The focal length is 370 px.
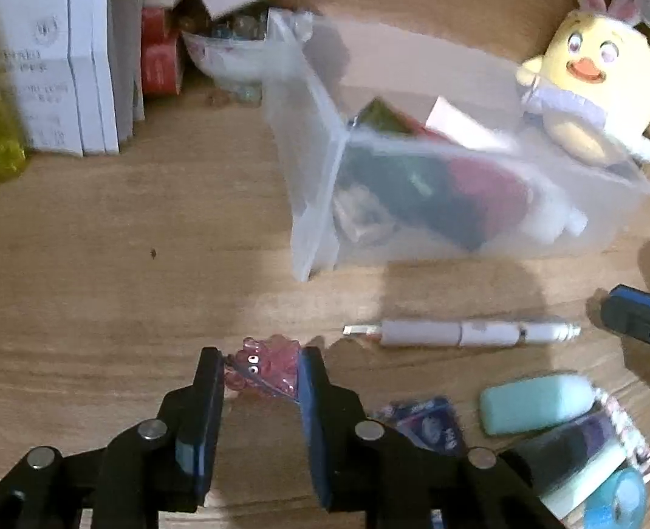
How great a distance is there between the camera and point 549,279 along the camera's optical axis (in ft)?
0.697

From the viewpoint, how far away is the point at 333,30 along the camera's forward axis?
0.222 metres

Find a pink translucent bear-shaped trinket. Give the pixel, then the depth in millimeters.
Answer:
(263, 366), 136 millimeters

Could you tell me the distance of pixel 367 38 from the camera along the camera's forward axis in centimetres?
23.1

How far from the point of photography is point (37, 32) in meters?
0.130

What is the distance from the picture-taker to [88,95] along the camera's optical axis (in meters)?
0.169

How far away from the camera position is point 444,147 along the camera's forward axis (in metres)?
0.128

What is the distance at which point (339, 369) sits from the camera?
149 millimetres

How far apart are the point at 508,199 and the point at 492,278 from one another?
5.5 cm

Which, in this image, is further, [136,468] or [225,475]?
[225,475]

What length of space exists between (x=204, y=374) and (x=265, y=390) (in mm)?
41

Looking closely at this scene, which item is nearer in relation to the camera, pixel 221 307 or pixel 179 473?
pixel 179 473

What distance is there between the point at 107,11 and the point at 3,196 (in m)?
0.131

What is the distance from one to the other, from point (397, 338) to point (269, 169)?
127mm

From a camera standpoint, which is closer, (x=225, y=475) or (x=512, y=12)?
(x=225, y=475)

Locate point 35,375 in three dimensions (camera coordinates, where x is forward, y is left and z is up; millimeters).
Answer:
(113, 116, -46)

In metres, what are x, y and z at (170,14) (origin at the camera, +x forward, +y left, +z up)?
(0.201, 0.100, 0.176)

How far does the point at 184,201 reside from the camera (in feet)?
0.624
